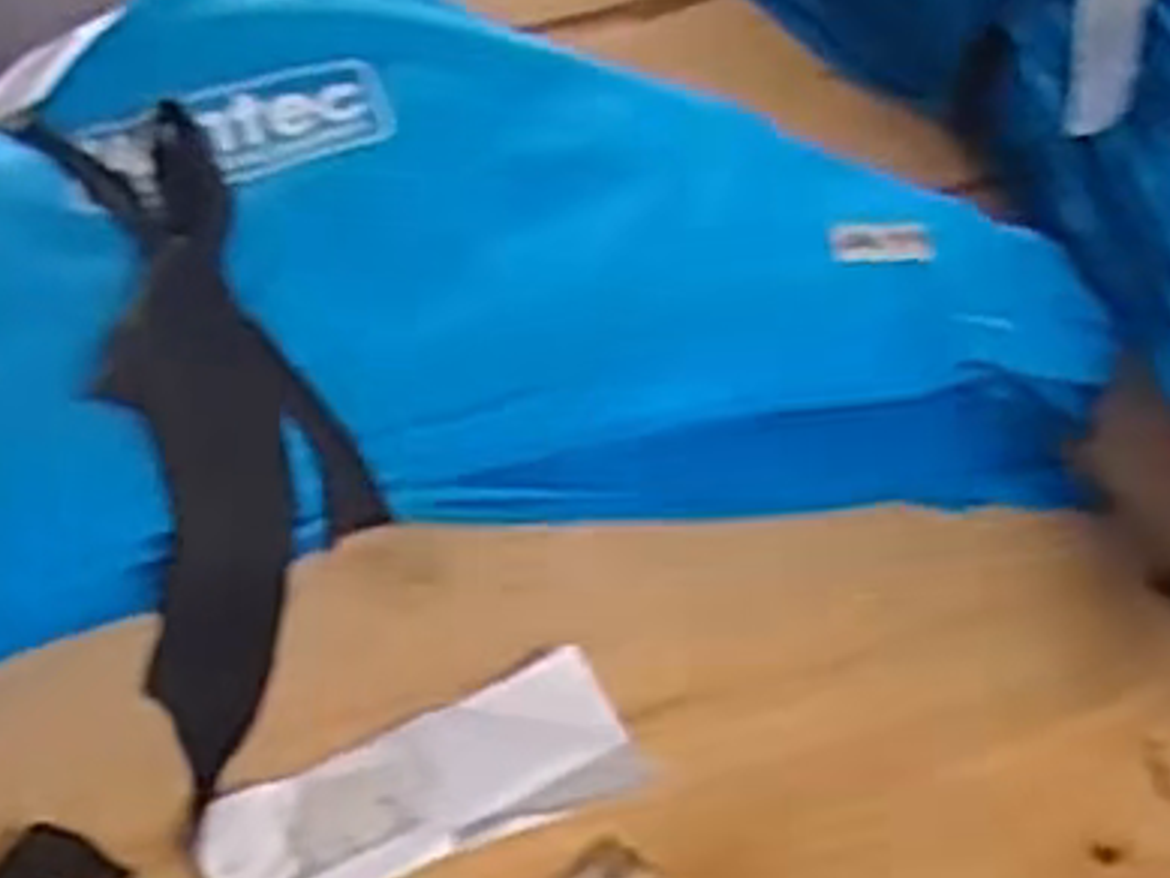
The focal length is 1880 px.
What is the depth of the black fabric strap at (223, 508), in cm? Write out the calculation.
Edge pixels: (42, 125), (196, 826)
Physical size ≈ 26.7 cm
Size in pixels = √((196 - 42)² + (826 - 125)²) = 718 px
Depth = focal length · physical size / size in pixels = 1880 · 26.7 / 718 = 69.9 cm
